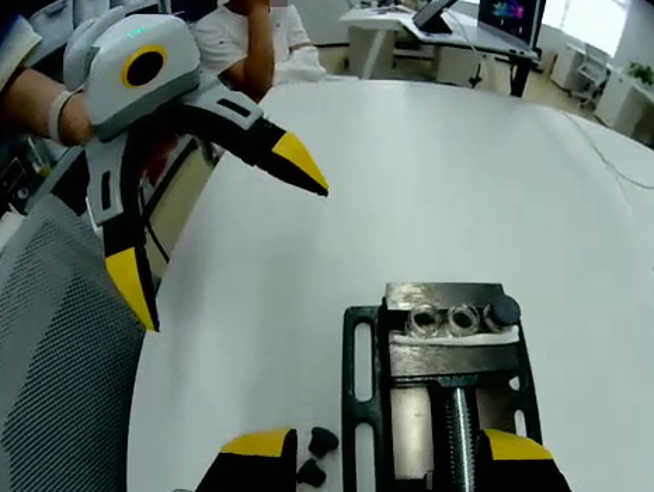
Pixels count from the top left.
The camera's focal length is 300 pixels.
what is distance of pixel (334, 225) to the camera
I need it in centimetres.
27.9 cm
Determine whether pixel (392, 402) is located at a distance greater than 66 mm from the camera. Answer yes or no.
yes
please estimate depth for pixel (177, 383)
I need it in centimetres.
19.7 cm
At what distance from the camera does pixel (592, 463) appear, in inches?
4.2 in
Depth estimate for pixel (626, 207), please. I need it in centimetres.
27.2 cm
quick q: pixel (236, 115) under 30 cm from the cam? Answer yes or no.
yes
